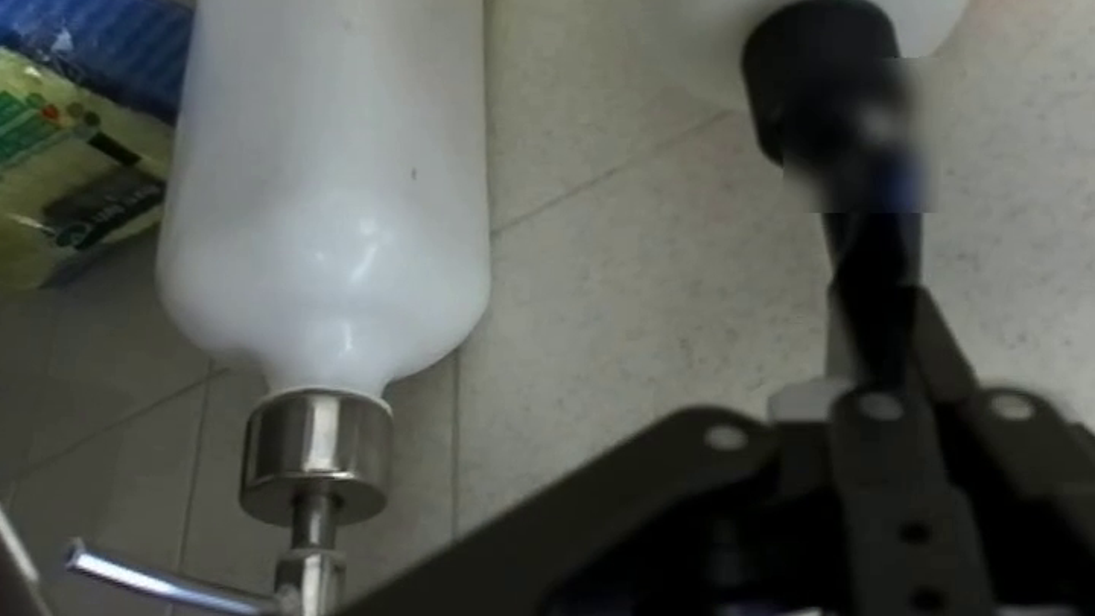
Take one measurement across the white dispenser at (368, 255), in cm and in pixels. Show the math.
Actual span ≈ 7.5 cm
Endpoints: (157, 261), (488, 253)
Span in pixels = √((488 − 157)² + (261 − 253)²) = 331 px
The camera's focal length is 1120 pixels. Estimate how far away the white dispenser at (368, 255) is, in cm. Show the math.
Distance from the camera = focal length × actual span ÷ span in pixels = 1120 × 7.5 ÷ 331 = 25.4 cm
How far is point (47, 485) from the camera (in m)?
0.386
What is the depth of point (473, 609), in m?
0.093
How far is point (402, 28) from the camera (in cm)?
28.0
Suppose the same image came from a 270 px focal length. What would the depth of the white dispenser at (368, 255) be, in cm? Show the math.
Distance from the camera = focal length × actual span ÷ span in pixels = 270 × 7.5 ÷ 331 = 6.1 cm
